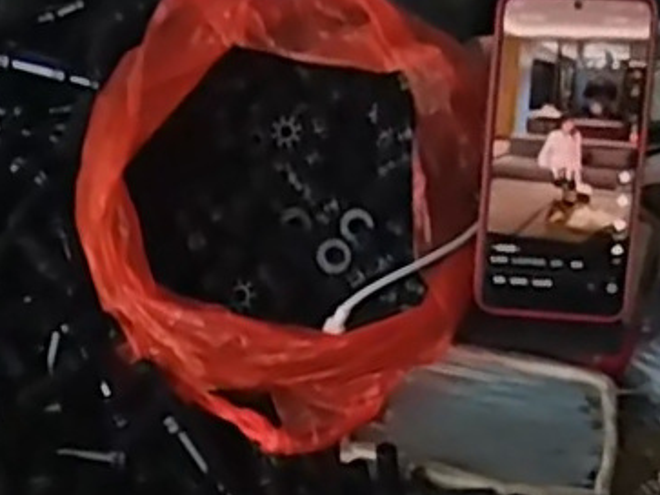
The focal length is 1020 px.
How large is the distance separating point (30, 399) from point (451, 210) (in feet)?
0.790

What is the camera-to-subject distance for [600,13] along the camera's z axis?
0.511 meters

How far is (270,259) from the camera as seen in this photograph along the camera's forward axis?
0.552 m

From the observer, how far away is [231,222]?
57.2cm

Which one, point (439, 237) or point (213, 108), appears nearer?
point (439, 237)

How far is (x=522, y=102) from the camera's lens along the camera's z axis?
0.517 m

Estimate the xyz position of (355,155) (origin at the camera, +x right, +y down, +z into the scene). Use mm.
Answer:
(14, -52, 576)

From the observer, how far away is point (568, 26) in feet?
1.685

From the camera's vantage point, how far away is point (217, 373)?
1.637ft

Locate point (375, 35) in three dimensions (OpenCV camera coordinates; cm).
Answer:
(2.4, -11.5, 56.1)

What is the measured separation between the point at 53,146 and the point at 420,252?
8.92 inches

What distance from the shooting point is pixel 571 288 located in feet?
1.728

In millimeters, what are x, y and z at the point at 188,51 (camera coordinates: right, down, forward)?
(-81, -112, 580)

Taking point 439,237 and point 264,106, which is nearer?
point 439,237

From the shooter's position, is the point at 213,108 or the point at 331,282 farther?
the point at 213,108

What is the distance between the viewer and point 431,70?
540mm

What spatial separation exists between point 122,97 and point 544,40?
0.748 ft

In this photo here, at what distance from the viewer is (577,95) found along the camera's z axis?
1.695 feet

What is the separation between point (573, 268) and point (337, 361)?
5.15 inches

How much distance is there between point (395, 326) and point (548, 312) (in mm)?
81

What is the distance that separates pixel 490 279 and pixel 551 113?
3.48 inches
